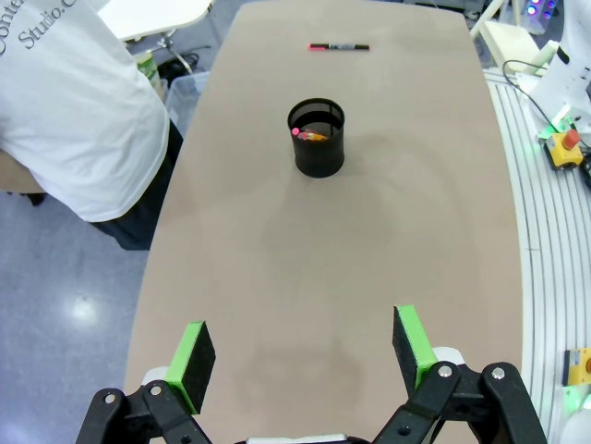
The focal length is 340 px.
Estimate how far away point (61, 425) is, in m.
1.26
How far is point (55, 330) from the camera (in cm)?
146.5
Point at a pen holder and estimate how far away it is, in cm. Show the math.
Position in the image: (317, 119)
Edges: (316, 98), (316, 177)
Span in the image = 177 − 98 = 79 px
Actual span ≈ 12.4 cm
Depth = focal length × actual span / span in the image = 340 × 12.4 / 79 = 53.4 cm
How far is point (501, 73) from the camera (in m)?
0.78
